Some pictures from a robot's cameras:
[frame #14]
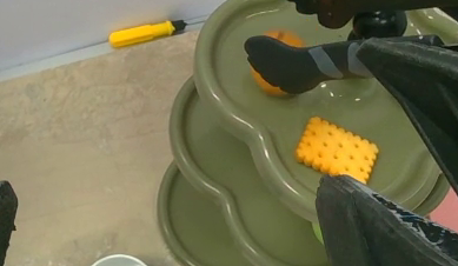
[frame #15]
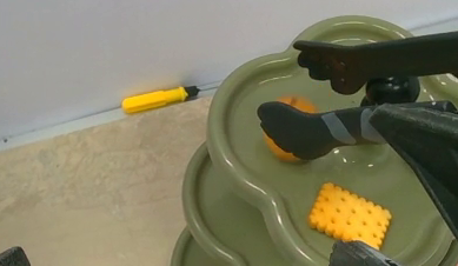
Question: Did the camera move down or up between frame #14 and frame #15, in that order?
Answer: up

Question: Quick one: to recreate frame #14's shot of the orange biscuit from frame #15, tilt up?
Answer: no

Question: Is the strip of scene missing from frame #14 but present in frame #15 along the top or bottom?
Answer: top

